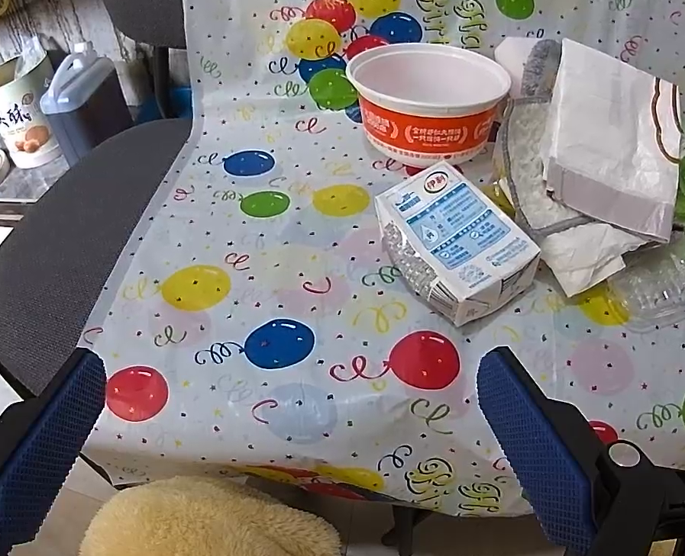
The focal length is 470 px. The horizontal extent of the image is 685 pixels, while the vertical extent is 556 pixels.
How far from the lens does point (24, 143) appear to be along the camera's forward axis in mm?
968

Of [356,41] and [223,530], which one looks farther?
[356,41]

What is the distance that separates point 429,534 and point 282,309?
0.515 meters

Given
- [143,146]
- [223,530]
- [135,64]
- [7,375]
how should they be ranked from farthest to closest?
[135,64] → [143,146] → [7,375] → [223,530]

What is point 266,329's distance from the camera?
1.028 ft

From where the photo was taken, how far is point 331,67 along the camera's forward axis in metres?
0.447

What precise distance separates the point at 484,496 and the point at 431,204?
206 mm

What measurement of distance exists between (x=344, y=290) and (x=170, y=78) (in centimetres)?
38.0

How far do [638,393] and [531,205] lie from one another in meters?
0.151

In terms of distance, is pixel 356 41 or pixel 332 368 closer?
pixel 332 368

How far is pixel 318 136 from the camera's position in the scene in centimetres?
45.8

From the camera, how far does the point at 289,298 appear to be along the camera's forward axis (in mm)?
328

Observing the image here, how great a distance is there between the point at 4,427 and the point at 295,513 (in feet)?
0.962

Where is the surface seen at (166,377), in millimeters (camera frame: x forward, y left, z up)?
(295, 115, -69)

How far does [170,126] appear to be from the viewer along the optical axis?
49.3 centimetres

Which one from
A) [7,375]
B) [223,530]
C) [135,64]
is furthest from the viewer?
[135,64]

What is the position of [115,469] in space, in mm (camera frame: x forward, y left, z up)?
(307, 166, -151)

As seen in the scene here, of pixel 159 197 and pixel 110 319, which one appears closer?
pixel 110 319

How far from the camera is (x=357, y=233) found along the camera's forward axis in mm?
363

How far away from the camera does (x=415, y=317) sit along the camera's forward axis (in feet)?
0.996

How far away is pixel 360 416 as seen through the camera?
273mm

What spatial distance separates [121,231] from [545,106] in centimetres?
36.8

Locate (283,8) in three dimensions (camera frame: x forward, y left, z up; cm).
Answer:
(41.4, 5.4, 27.0)
